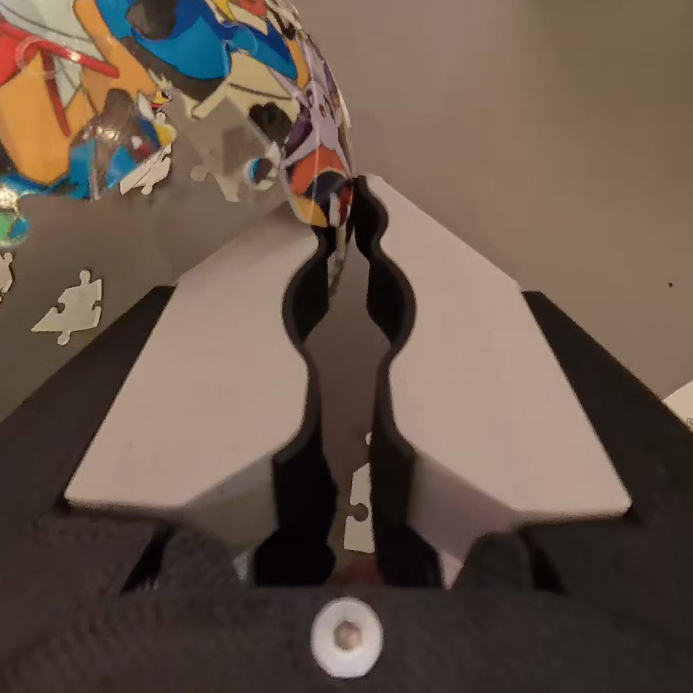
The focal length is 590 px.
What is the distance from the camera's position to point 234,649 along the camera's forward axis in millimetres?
55

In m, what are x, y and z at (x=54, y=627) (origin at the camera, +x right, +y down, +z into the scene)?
(-0.025, 0.023, 0.056)

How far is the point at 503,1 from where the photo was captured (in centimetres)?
21.8

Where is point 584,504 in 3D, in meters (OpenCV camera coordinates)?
(0.026, 0.016, 0.069)

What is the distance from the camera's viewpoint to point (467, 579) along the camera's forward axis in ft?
0.20

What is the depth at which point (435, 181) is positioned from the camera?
0.22 m

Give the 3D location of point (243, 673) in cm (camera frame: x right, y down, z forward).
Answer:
(-0.8, 2.5, 5.3)

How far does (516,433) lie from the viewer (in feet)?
0.25

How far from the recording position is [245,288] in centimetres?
9.4

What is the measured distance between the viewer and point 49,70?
72 millimetres

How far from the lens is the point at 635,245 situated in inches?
7.27

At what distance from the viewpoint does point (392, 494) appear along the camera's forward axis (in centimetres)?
8.0
